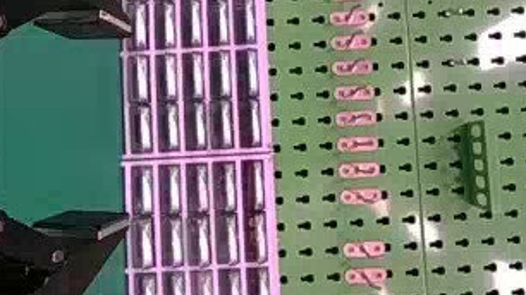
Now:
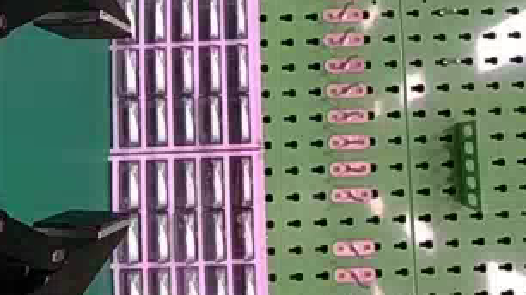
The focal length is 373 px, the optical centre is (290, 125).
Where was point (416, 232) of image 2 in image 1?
[426, 232]
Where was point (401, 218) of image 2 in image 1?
[410, 219]
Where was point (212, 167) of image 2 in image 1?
[224, 171]
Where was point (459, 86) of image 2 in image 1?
[466, 86]
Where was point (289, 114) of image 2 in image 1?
[298, 117]
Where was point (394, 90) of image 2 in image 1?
[401, 91]
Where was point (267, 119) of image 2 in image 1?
[276, 122]
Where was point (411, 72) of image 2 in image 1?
[418, 73]
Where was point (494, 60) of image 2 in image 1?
[500, 60]
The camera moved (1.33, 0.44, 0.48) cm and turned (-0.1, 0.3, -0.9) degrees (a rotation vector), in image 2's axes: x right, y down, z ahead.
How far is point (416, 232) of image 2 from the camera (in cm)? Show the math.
Same point in image 1: (426, 232)
Lens distortion: small
Without the rotation = (426, 232) rotated by (0.1, -0.3, 0.9) degrees = (422, 233)
Shift in x = 422 − 416 = 6 px, too small to triangulate
Depth by eye ≈ 69.8 cm
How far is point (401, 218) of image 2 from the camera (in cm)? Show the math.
Same point in image 1: (410, 219)
Lens distortion: small
Without the rotation = (410, 219) rotated by (0.1, -0.3, 0.9) degrees = (406, 220)
Shift in x = 406 − 401 = 5 px, too small to triangulate
Depth by eye ≈ 71.9 cm
